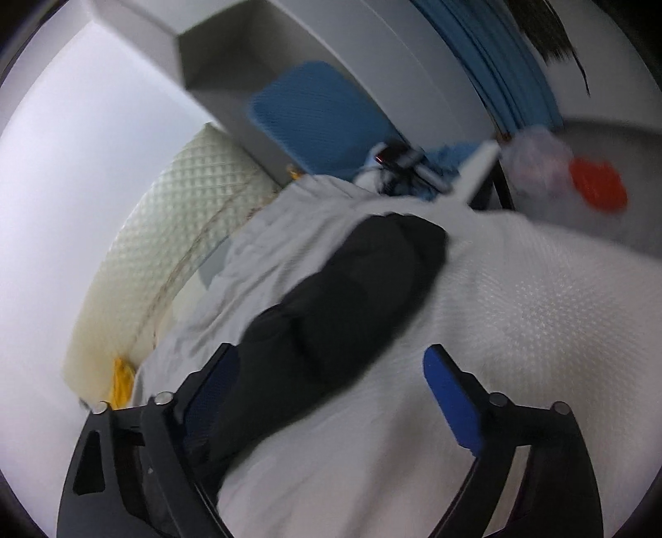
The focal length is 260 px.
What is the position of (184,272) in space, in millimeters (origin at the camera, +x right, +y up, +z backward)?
(-627, 12, -976)

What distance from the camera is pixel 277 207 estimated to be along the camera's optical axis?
0.676 metres

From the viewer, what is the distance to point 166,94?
783mm

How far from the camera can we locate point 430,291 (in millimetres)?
223

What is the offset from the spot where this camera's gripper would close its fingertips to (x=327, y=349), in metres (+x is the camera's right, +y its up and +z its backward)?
(-0.003, -0.030, -0.093)

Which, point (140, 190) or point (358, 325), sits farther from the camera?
point (140, 190)

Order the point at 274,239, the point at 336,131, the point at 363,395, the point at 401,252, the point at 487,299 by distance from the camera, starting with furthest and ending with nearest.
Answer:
the point at 336,131 > the point at 274,239 > the point at 401,252 > the point at 363,395 > the point at 487,299

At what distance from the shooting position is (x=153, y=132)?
819mm

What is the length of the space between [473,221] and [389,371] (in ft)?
0.596

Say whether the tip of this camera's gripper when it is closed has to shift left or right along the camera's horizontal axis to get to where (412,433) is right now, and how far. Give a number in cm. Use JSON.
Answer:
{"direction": "right", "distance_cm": 5.8}

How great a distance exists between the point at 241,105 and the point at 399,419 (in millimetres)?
1217

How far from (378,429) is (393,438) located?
1.6cm

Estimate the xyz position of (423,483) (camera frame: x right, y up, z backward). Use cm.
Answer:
(6.2, -13.7, -11.7)

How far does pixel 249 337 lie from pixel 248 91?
1130 mm

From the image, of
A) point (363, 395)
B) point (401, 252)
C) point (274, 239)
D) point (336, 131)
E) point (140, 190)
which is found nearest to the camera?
point (363, 395)

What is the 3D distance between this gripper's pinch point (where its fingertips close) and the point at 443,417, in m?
0.100

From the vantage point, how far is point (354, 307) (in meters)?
0.229

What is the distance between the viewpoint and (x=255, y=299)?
471 mm

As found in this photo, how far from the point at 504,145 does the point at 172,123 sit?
66.55 inches

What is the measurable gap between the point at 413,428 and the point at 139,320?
1237 millimetres

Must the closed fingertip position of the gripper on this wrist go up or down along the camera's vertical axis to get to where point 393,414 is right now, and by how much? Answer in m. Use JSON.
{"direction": "down", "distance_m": 0.070}

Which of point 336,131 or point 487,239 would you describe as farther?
point 336,131

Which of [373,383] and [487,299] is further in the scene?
[373,383]

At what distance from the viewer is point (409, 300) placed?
8.75 inches

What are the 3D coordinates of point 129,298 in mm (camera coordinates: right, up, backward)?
(-921, -103, -903)

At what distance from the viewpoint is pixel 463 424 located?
0.227 feet

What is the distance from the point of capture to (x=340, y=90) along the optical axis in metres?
0.667
